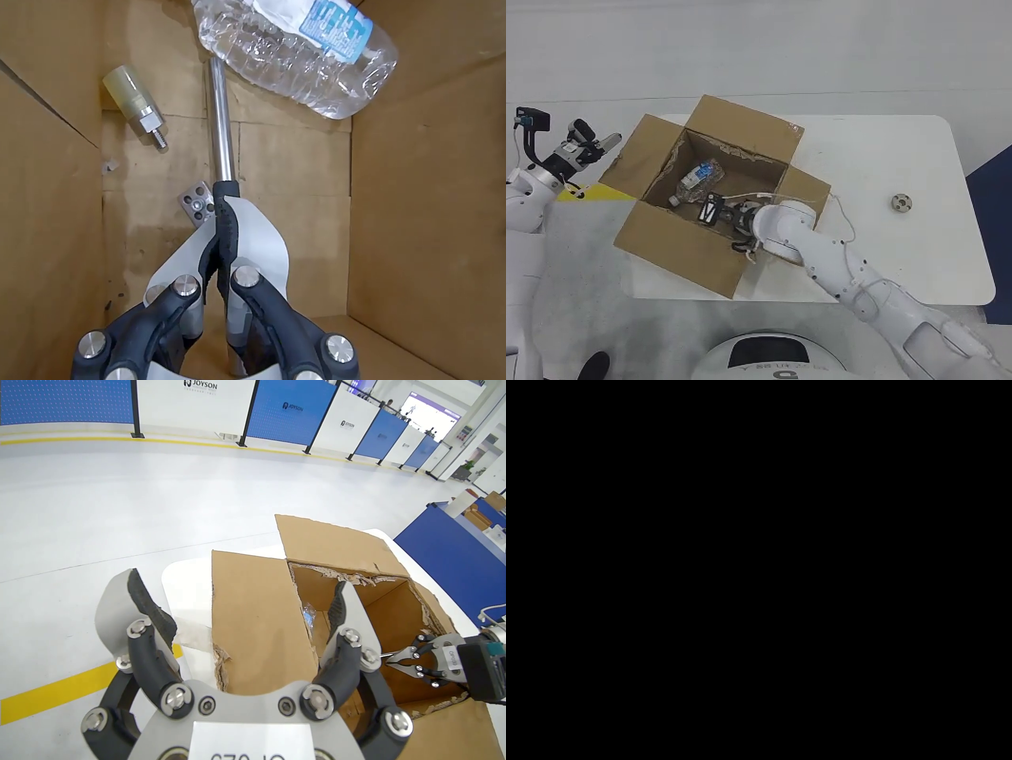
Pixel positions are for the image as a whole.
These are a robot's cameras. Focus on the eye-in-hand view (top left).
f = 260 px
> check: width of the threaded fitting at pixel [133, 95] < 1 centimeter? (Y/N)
N.
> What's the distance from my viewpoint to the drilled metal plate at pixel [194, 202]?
20.2 centimeters.
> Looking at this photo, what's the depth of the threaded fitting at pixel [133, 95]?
18.1 centimeters.
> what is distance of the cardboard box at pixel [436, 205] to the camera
16.0 centimeters.
